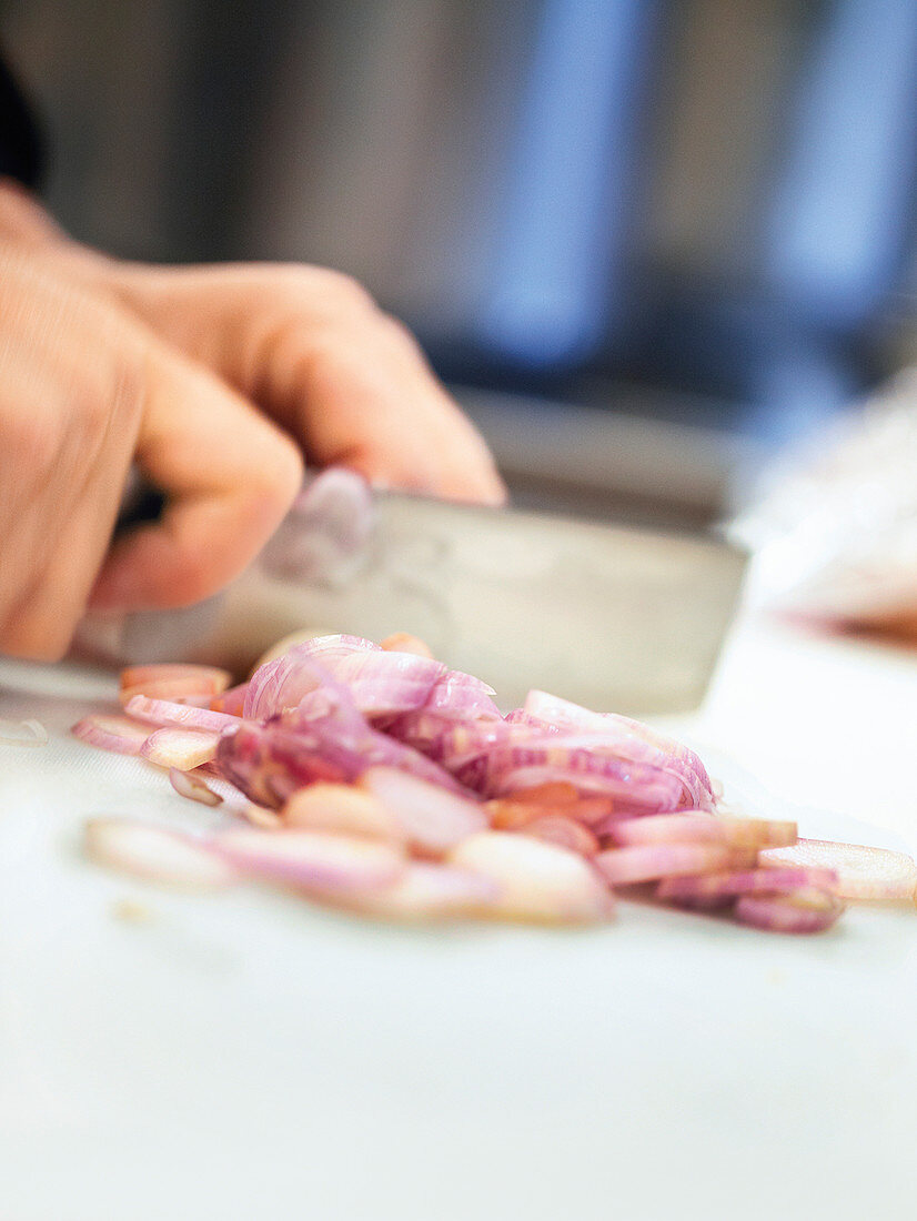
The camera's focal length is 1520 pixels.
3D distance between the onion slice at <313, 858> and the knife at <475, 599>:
0.165 m.
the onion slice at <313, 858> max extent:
0.032 m.
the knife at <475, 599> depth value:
0.406 m.
